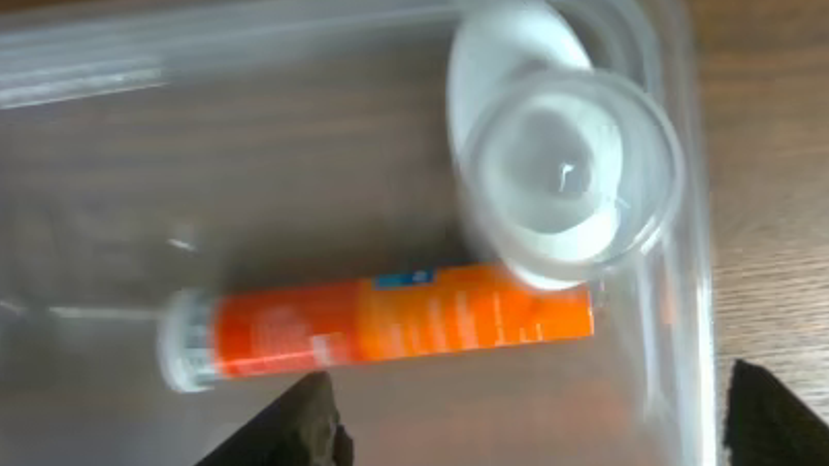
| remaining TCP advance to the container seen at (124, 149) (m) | 0.147 |
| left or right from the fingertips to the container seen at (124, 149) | left |
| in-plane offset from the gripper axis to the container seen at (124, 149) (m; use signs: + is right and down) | [-0.138, 0.023] |
